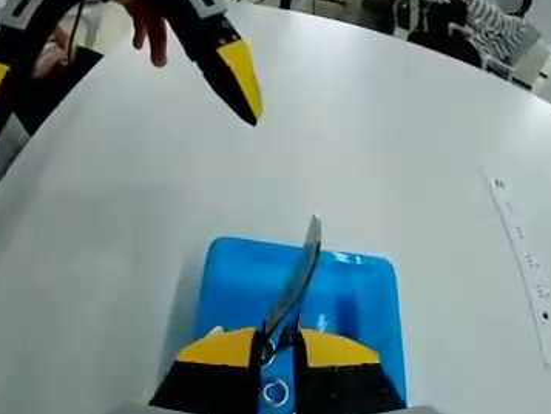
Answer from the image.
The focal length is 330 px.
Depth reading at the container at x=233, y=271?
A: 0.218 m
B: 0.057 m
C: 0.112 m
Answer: A: 0.218 m
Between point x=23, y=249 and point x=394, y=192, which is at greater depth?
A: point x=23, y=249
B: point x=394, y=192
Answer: B: point x=394, y=192
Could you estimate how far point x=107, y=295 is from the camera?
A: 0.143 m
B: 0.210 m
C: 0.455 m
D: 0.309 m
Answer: B: 0.210 m
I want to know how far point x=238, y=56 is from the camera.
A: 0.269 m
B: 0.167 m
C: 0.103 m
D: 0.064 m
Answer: B: 0.167 m
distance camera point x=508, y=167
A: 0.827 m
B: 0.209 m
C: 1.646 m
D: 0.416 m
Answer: D: 0.416 m
